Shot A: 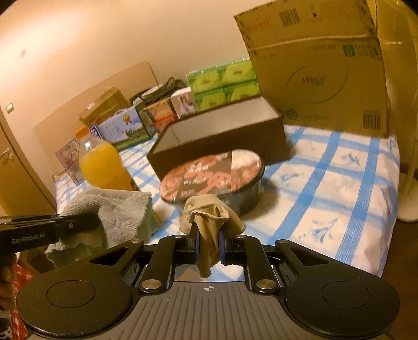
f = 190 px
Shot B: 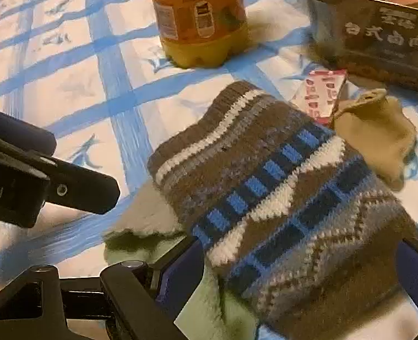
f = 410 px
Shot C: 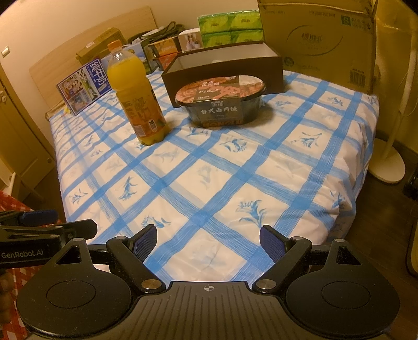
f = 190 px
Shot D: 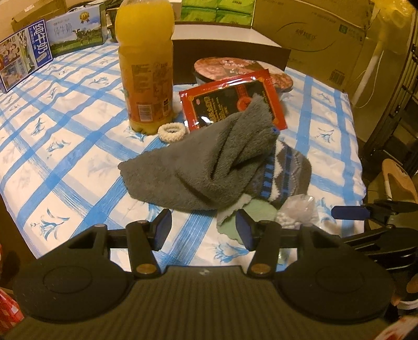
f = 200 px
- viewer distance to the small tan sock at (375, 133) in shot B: 10 inches.
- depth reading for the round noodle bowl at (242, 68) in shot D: 14 inches.
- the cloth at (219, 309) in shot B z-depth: 8 inches.
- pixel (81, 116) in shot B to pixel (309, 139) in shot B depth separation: 6 inches.
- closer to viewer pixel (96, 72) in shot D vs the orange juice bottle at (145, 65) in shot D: The orange juice bottle at (145, 65) in shot D.
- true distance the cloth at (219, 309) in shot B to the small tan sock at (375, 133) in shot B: 6 inches.
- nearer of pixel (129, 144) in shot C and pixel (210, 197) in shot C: Pixel (210, 197) in shot C.
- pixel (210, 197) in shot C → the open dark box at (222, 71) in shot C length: 14 inches.
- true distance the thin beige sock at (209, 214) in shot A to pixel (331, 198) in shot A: 12 inches.
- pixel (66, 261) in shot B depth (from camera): 10 inches.
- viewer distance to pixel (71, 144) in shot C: 25 inches.
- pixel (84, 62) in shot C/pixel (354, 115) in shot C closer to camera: Pixel (354, 115) in shot C.
